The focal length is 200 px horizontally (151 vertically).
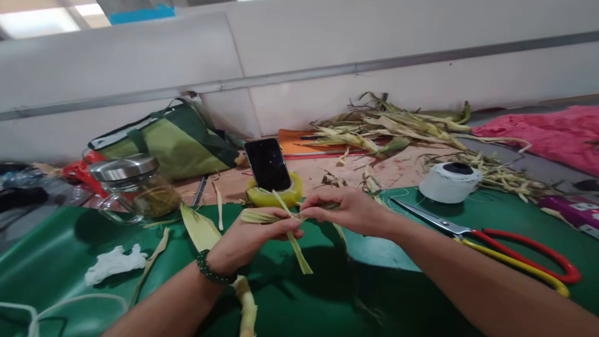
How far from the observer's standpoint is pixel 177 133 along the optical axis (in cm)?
43.6

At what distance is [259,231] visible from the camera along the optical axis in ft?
0.819

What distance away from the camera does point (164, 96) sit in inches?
20.71

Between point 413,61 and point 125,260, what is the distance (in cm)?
93.8

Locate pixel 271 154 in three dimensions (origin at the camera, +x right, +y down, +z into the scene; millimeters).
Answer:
(-62, -41, 420)

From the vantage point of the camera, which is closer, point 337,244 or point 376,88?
point 337,244

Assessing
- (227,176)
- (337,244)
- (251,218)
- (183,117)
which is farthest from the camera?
(227,176)

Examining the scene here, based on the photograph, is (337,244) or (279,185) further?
(279,185)

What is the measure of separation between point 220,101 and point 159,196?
1.330 ft

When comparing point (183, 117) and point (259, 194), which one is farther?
point (183, 117)

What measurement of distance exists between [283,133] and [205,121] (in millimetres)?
278

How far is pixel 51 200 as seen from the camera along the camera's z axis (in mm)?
516

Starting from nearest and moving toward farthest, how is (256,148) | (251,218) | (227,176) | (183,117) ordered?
(251,218) → (256,148) → (183,117) → (227,176)

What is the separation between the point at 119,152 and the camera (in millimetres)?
392

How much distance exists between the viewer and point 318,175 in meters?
0.515

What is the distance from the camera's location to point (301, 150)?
0.619m

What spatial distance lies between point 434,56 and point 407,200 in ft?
1.914

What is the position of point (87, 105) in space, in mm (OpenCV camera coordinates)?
(-613, -240, 492)

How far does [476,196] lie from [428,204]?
3.68 inches

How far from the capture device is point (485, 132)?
25.21 inches

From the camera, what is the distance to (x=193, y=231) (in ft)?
1.167

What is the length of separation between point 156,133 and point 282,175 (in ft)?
1.020

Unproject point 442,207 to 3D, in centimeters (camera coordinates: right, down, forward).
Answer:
(26.4, 9.6, 41.8)
